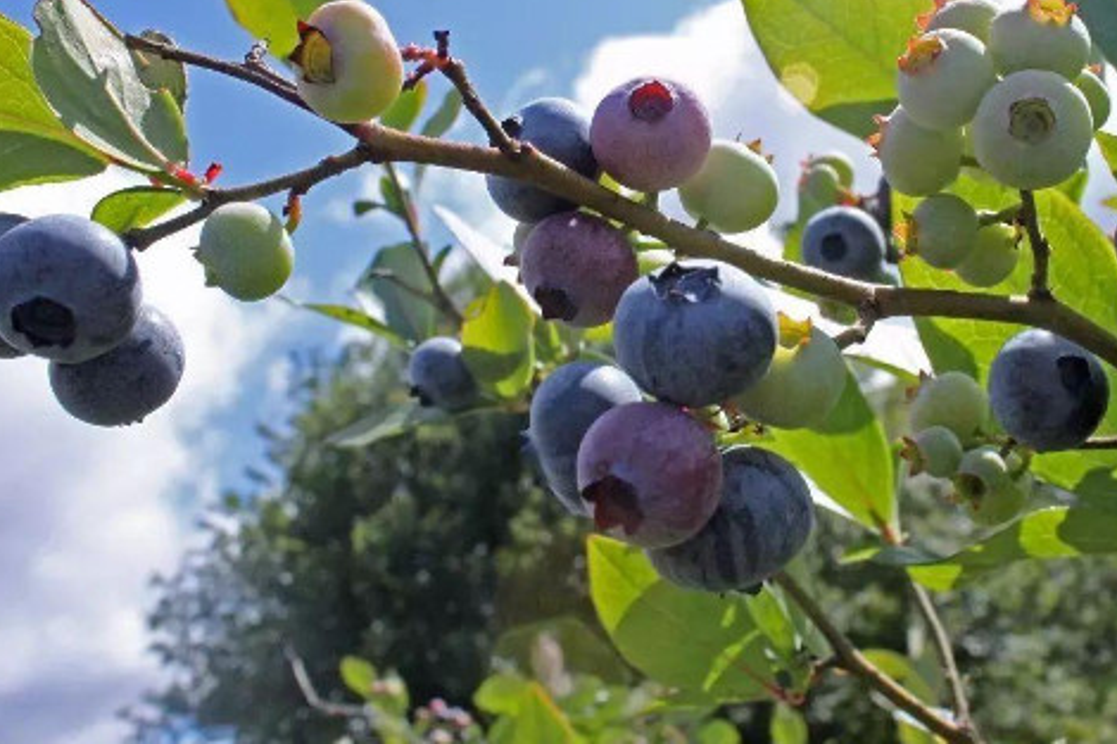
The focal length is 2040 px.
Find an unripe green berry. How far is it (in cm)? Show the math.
Pixel: (1032, 129)
Edge pixels: (982, 167), (1080, 93)
Span in pixels = sqrt((1080 - 982)^2 + (167 - 93)^2) = 123 px
True span ≈ 1.1 cm
Depth = focal length * true span / span in pixels = 2040 * 1.1 / 123 = 18.2 cm
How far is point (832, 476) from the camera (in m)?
0.26
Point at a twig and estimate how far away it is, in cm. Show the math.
Pixel: (253, 193)
Edge pixels: (127, 241), (371, 150)
Span in pixels = sqrt((371 - 127)^2 + (241 - 150)^2) = 260 px
True span ≈ 2.3 cm
Depth = focal length * true span / span in pixels = 2040 * 2.3 / 260 = 18.0 cm
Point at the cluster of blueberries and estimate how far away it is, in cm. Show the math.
Pixel: (977, 122)
Edge pixels: (863, 276), (1070, 5)
Span in pixels = sqrt((1070 - 863)^2 + (276 - 5)^2) = 341 px
True span ≈ 3.2 cm
Depth = focal length * true span / span in pixels = 2040 * 3.2 / 341 = 19.1 cm
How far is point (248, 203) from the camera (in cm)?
18.2
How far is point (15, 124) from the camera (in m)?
0.18
